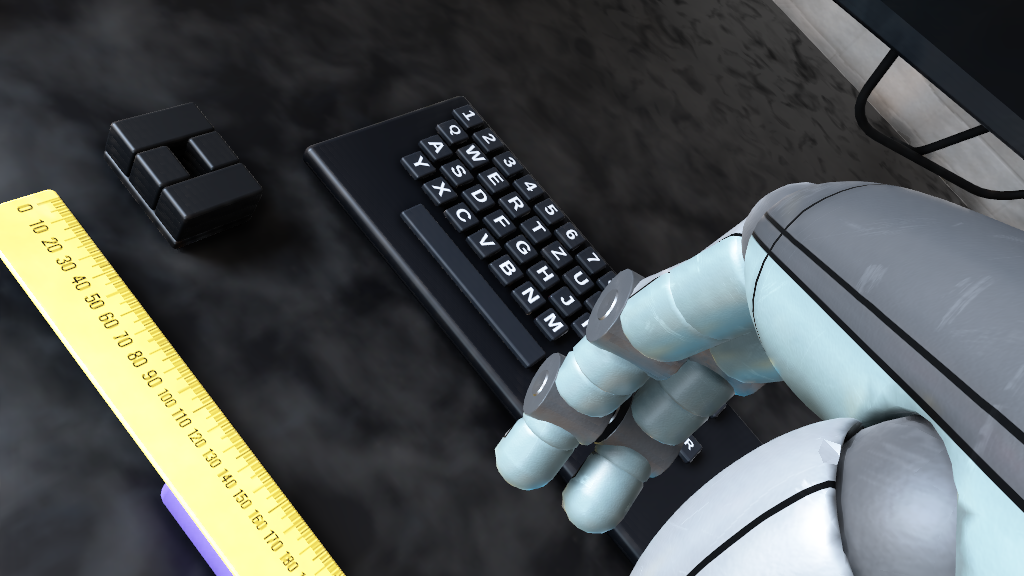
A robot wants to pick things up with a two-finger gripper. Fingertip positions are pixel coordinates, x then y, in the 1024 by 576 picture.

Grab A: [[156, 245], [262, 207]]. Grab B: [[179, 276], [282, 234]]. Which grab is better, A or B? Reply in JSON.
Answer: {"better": "A", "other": "misses"}

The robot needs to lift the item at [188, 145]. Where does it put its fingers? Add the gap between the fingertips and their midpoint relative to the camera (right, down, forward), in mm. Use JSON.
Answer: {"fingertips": [[105, 222], [253, 162]], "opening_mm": 87, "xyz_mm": [-159, -48, 423]}

